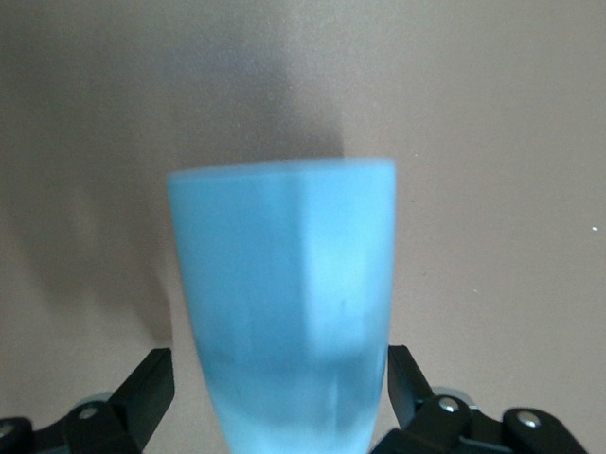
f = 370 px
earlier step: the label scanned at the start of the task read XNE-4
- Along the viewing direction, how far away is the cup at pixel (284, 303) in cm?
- about 11.4 centimeters
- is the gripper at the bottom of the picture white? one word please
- black
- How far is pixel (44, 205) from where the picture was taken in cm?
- about 15.1 centimeters
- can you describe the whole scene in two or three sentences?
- a smooth light blue cup that narrows towards the bottom of the picture is in the middle of the view, with a black gripper finger on either side of it. the background is a plain greyish-beige surface with a few tiny specks. a dark shadow falls across the upper left.
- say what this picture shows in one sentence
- a light blue cup sits in front of a robot gripper's two black fingers, over a plain greyish-beige surface.
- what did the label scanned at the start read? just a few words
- it read XNE-4
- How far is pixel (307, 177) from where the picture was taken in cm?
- about 10.9 centimeters
